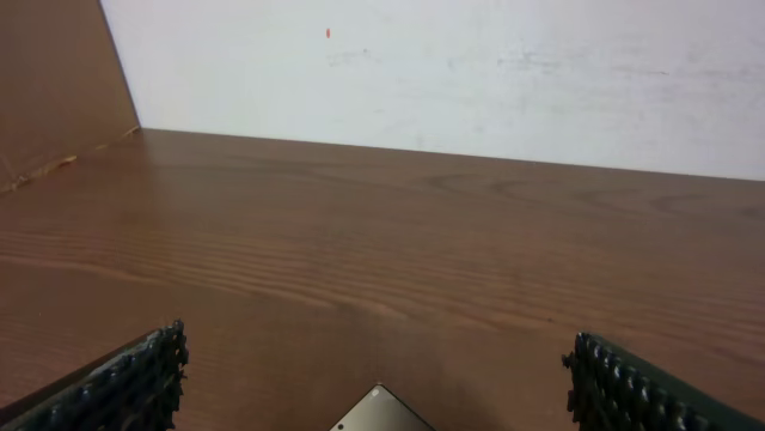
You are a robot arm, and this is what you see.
the phone at column 380, row 413 z-depth: 24.2 cm
left-right and up-down from the gripper axis to the phone at column 380, row 413: left 0.3 cm, then down 14.5 cm
